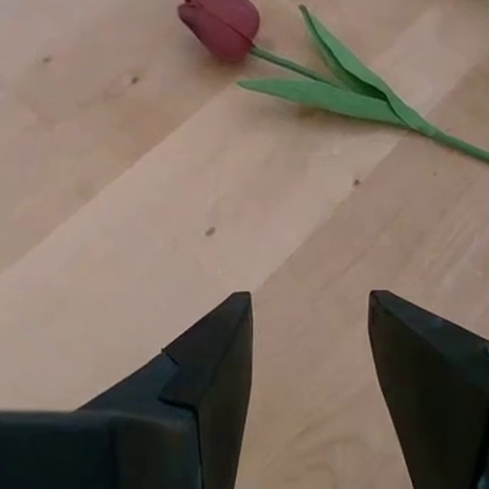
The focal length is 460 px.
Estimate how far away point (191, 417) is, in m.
0.057
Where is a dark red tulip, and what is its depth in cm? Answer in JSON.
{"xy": [219, 13], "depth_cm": 25.4}
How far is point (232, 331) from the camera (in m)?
0.082
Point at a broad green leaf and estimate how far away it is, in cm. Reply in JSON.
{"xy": [310, 93], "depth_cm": 26.2}
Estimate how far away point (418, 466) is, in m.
0.080
